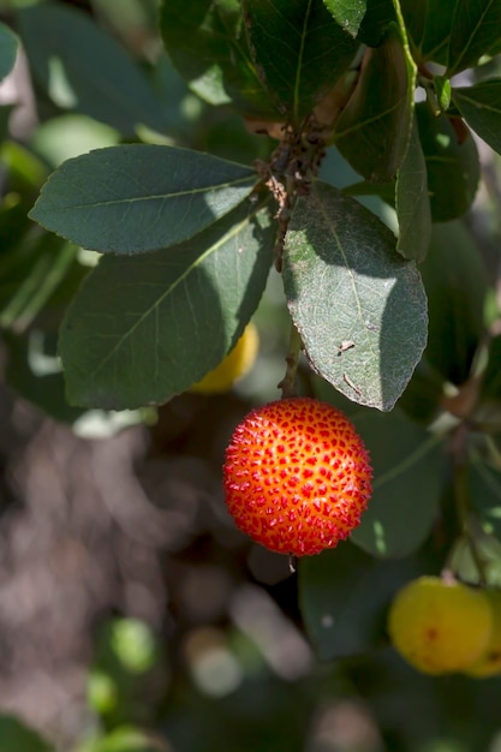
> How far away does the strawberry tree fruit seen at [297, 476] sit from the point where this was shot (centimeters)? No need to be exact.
It's 21 centimeters away.
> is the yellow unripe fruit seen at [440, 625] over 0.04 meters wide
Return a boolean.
false
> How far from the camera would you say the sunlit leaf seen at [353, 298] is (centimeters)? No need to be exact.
Approximately 20 centimeters.
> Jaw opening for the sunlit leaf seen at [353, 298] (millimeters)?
Looks like 18 millimeters.
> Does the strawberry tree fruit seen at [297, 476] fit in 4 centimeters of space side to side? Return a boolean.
true
